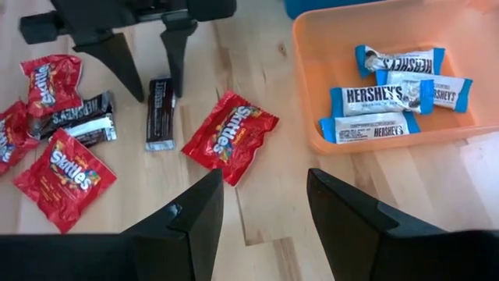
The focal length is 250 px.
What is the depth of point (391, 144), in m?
0.22
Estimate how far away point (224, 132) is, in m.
0.25
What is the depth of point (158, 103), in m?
0.27
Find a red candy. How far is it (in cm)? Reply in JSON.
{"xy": [226, 141], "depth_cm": 25.0}
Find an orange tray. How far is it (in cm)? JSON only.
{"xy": [401, 26], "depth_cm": 25.0}
